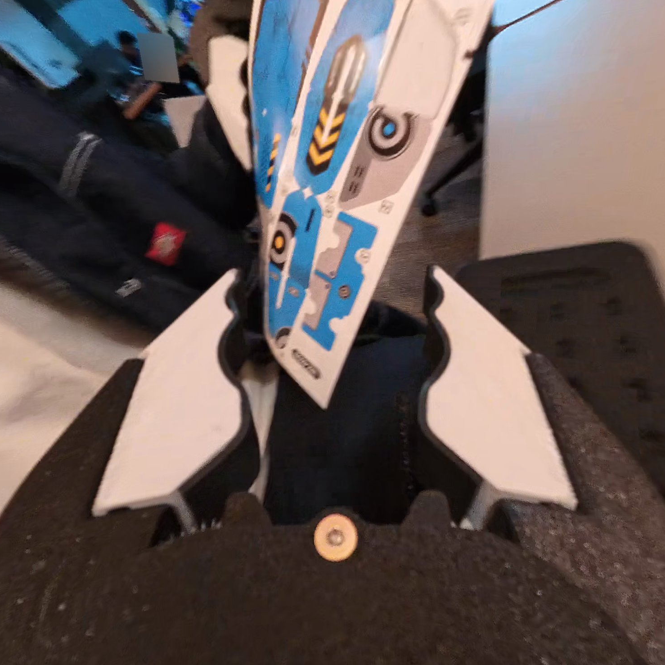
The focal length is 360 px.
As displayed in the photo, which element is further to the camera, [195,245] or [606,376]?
[195,245]

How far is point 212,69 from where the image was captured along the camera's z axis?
0.677 feet

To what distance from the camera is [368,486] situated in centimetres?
22.4

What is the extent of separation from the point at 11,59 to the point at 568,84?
6.66 metres

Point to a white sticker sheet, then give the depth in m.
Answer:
(329, 154), 0.145 m

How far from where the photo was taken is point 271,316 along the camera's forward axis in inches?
7.65

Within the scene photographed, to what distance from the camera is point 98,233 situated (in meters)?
0.37

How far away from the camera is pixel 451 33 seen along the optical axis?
0.10m

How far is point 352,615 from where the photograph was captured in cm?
4.7

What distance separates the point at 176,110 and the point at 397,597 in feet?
8.20

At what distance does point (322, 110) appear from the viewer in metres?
0.14

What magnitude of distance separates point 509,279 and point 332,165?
4.83 inches

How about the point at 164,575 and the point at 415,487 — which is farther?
the point at 415,487

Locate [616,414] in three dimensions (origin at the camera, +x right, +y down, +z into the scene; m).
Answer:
(0.116, 0.032, 0.149)

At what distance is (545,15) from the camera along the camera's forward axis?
1.150ft

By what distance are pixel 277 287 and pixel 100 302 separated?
0.879 ft

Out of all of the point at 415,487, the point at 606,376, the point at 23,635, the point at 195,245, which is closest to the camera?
the point at 23,635

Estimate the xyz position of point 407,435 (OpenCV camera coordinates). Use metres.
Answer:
(0.045, 0.060, 0.223)
